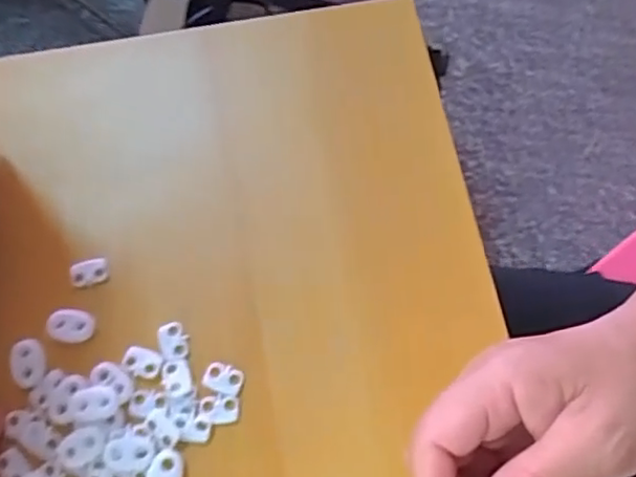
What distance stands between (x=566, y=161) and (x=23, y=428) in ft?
2.742

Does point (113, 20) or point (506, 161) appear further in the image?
point (113, 20)

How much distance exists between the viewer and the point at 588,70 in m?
0.999

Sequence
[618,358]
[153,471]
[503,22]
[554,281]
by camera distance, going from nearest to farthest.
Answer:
1. [618,358]
2. [153,471]
3. [554,281]
4. [503,22]

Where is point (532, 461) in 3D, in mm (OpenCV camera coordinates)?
(74, 77, 221)

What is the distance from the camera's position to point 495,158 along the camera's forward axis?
37.27 inches

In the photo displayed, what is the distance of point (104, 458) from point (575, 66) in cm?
94.0

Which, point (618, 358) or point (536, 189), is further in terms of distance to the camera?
point (536, 189)

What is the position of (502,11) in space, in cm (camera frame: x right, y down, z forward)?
(29.8, -36.7, 104.0)

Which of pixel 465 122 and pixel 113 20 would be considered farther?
pixel 113 20

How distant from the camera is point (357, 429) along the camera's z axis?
1.117ft

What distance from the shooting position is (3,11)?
3.587ft

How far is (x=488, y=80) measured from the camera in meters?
0.990

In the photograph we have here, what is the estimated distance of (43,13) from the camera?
3.502ft

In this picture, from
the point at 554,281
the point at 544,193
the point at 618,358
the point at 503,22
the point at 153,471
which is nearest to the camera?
the point at 618,358

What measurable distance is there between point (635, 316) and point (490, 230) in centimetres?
66.9

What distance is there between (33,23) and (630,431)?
111.3 centimetres

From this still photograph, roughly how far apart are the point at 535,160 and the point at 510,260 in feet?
0.531

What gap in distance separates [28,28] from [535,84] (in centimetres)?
82.2

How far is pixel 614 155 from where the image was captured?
0.947 meters

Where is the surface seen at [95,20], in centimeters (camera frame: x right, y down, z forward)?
(-35.8, -35.1, 105.7)

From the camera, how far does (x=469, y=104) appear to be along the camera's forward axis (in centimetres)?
97.4

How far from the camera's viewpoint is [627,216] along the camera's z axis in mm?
907
